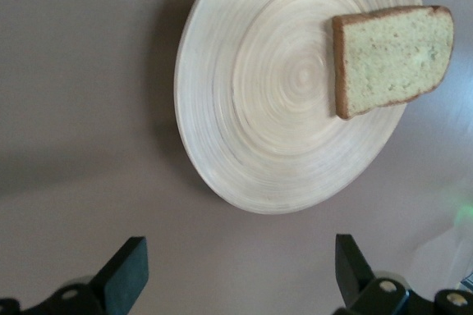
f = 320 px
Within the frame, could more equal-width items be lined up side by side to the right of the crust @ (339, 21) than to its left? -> no
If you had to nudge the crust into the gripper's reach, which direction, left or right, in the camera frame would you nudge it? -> left
